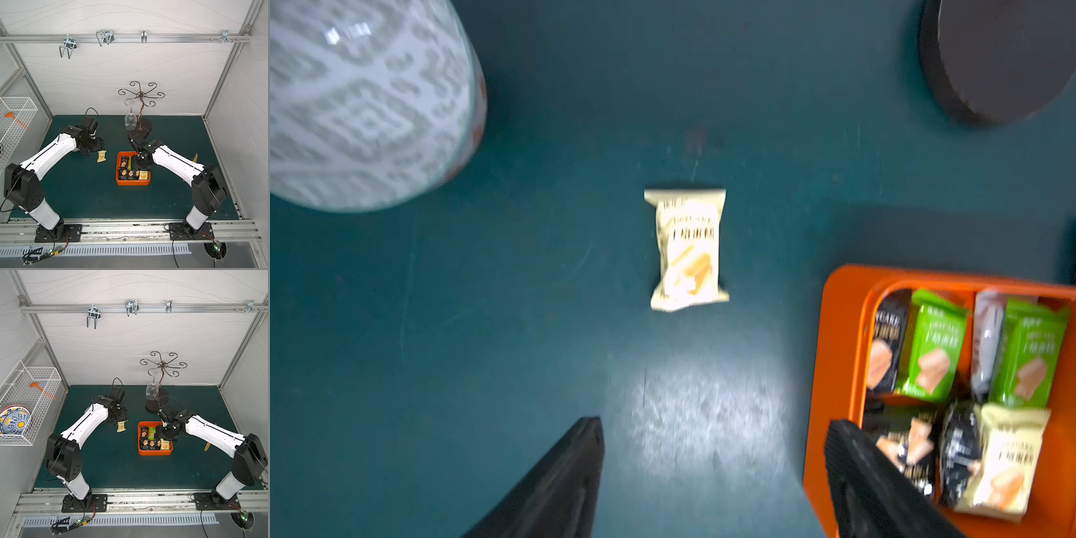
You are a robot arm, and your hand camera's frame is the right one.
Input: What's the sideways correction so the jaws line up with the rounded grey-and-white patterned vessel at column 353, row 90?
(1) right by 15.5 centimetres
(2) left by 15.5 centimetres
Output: 2
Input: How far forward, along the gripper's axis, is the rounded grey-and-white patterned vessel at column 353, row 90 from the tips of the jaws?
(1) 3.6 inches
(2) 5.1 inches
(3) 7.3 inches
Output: 1
